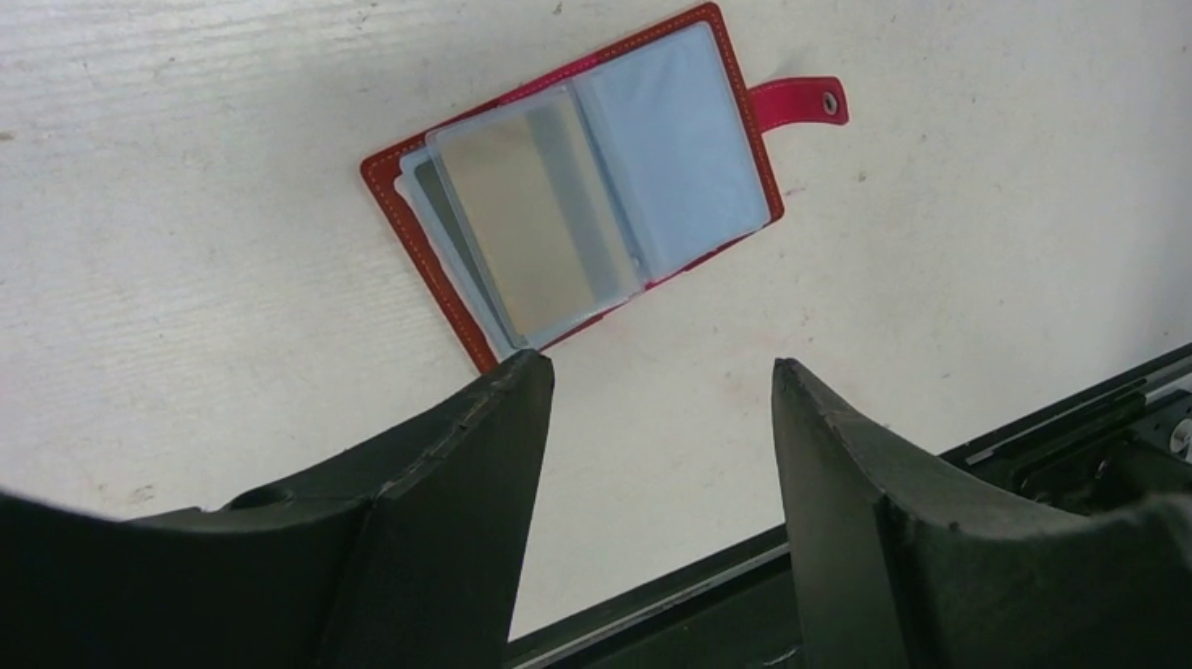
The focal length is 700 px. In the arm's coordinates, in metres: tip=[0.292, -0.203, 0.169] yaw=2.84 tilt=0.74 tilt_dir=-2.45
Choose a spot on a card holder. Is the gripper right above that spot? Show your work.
Card holder: pixel (568, 193)
Spot straight below the gripper: (501, 234)
Error right in the image: about 0.029 m
Error up in the image: about 0.015 m
Image right, in the arm's axes = (cos(yaw), sin(yaw)) = (cos(2.84), sin(2.84)) = (-0.955, 0.297)
Image up, in the arm's axes = (-sin(yaw), cos(yaw)) = (-0.297, -0.955)
Move = error right * image right + error up * image up = 0.029 * (-0.955, 0.297) + 0.015 * (-0.297, -0.955) = (-0.032, -0.006) m
Target = tip + move = (0.292, -0.203) + (-0.032, -0.006) = (0.260, -0.209) m
Length of the move = sqrt((-0.032)^2 + (-0.006)^2) = 0.033 m
Lined up (within 0.02 m)? 0.033 >= 0.02, so no
